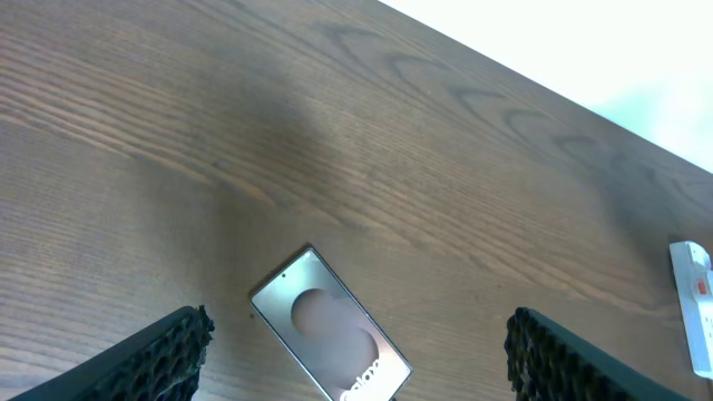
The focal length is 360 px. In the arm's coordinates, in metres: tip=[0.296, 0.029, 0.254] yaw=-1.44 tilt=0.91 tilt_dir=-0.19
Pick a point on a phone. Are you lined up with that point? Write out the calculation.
Phone: at (330, 334)
Spot straight below the gripper: (244, 340)
Offset right in the picture ≈ 0.080 m
Offset up in the picture ≈ 0.007 m
Picture right, in the arm's axes = (cos(yaw), sin(yaw)) = (cos(-1.44), sin(-1.44)) = (0.130, -0.991)
Picture up, in the arm's axes = (-sin(yaw), cos(yaw)) = (0.991, 0.130)
Move = offset right × picture right + offset up × picture up = 0.080 × (0.130, -0.991) + 0.007 × (0.991, 0.130) = (0.017, -0.078) m
Target = tip + move = (0.296, 0.029) + (0.017, -0.078) = (0.313, -0.049) m
Distance to move = √(0.017² + (-0.078)²) = 0.080 m
Lined up (within 0.02 m)? 0.080 ≥ 0.02, so no
